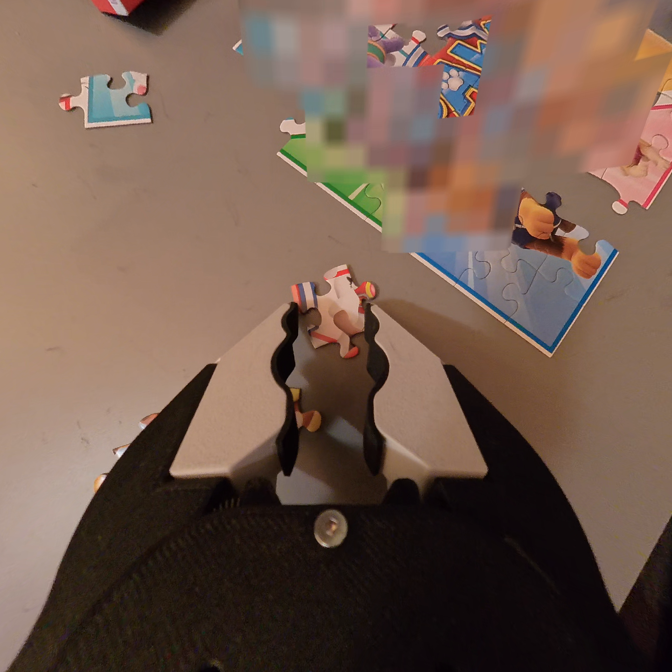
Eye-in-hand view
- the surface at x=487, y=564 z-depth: 0.046 m
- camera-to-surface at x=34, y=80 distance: 0.167 m
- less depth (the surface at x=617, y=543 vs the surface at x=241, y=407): the surface at x=241, y=407
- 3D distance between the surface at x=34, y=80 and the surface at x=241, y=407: 0.245 m
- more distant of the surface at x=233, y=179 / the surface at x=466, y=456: the surface at x=233, y=179
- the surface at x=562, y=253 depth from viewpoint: 0.168 m
